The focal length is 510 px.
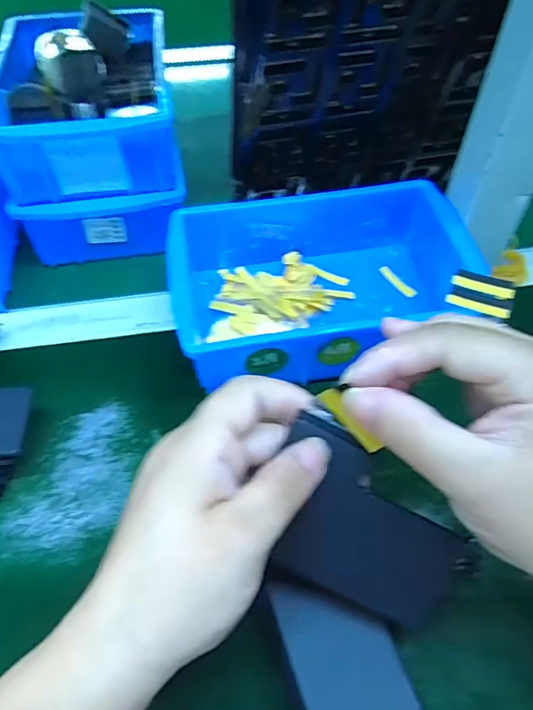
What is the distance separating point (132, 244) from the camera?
427mm

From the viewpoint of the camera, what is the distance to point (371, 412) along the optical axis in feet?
0.62

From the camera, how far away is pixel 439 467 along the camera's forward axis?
0.575 feet

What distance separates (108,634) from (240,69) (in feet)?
0.97

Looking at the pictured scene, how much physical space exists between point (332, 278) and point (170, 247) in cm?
13.2

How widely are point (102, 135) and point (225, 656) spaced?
330 mm

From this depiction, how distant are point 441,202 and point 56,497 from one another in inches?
12.84

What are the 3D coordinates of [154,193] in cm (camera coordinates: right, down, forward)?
(-8.8, -12.6, 39.8)

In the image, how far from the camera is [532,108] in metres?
0.29

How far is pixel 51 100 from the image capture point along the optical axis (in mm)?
399

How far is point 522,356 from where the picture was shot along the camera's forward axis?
0.17m

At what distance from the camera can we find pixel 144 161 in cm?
37.2

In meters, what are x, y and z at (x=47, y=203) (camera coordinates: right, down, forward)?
(-0.166, -0.114, 0.386)

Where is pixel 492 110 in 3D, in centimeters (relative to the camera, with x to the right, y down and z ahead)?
(13.6, -14.7, 30.7)

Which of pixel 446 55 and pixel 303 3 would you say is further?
pixel 446 55

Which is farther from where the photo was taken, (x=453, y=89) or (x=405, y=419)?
(x=453, y=89)

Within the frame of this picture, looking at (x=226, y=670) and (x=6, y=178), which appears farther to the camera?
(x=6, y=178)

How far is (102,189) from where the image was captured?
0.39m

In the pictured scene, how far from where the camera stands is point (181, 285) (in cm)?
33.0

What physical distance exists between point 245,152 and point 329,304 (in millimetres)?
125

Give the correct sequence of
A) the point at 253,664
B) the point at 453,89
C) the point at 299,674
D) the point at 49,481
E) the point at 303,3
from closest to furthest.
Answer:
the point at 299,674
the point at 253,664
the point at 303,3
the point at 49,481
the point at 453,89

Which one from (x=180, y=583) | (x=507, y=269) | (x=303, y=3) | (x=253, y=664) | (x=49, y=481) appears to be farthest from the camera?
(x=507, y=269)
